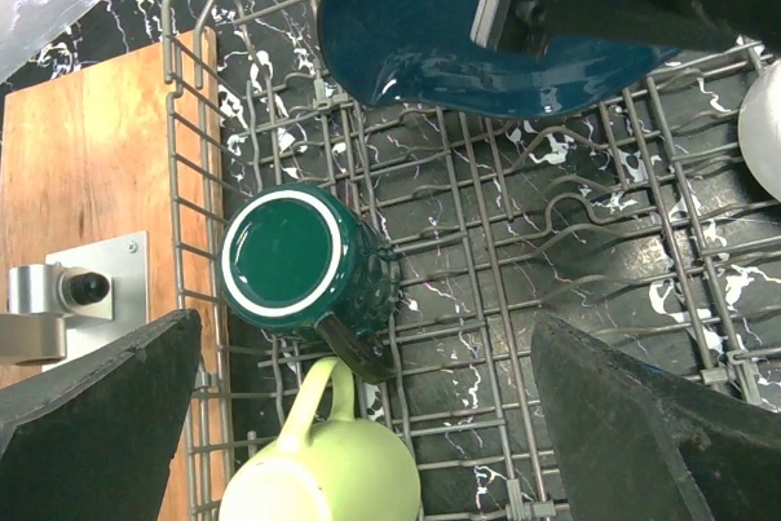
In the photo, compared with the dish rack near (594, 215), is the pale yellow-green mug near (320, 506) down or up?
down

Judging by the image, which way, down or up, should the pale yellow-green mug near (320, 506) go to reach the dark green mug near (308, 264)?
up

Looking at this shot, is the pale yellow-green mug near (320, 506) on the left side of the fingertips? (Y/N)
Y

